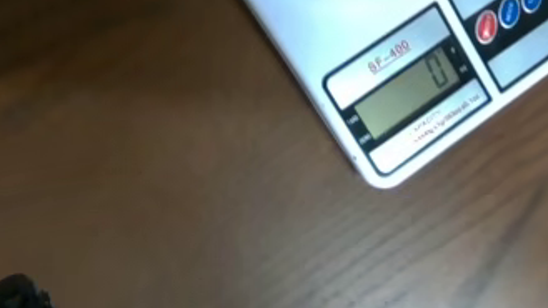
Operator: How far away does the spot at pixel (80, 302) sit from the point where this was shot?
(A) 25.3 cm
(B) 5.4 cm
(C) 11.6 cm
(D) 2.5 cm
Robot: A
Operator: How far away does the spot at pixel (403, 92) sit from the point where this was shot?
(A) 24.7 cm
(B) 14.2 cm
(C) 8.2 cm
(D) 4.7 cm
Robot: A
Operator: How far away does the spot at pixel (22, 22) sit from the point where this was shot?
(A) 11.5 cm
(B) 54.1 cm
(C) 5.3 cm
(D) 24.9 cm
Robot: D
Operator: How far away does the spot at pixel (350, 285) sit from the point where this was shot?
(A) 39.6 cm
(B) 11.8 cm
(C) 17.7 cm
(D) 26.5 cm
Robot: D
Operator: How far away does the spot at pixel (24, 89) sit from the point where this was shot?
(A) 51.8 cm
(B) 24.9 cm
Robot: B
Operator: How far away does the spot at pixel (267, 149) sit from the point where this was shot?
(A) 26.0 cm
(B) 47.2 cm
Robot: A
